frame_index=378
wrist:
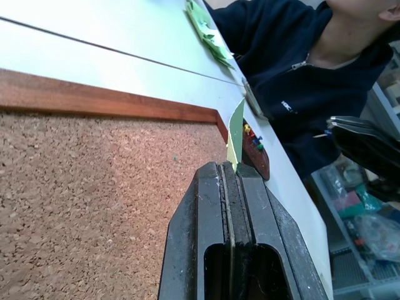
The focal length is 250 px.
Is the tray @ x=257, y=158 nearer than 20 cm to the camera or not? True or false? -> False.
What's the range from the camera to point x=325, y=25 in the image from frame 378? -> 59.4 cm.
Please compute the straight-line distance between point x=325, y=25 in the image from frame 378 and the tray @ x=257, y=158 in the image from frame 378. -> 47.6 cm.
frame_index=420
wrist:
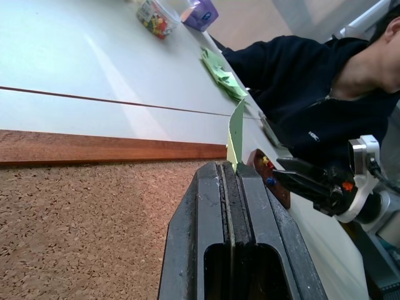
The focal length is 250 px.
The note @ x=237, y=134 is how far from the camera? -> 10.7 cm.
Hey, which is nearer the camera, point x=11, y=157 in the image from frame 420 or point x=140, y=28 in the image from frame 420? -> Point x=11, y=157 in the image from frame 420.
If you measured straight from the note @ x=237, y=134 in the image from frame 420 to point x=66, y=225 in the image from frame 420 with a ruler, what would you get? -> 9.5 cm.
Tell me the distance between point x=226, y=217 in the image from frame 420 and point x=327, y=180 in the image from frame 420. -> 29.9 cm.
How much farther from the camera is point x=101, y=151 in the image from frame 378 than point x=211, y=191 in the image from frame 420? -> 6.2 cm.
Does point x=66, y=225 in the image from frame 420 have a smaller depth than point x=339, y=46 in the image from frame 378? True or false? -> True.
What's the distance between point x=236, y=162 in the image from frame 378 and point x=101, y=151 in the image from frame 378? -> 8.2 cm.
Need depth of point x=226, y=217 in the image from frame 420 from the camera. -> 6.5 cm.
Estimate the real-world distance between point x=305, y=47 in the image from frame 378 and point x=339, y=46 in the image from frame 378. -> 7.6 cm.
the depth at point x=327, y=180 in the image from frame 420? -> 31.8 cm.
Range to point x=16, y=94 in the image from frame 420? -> 14.9 cm.
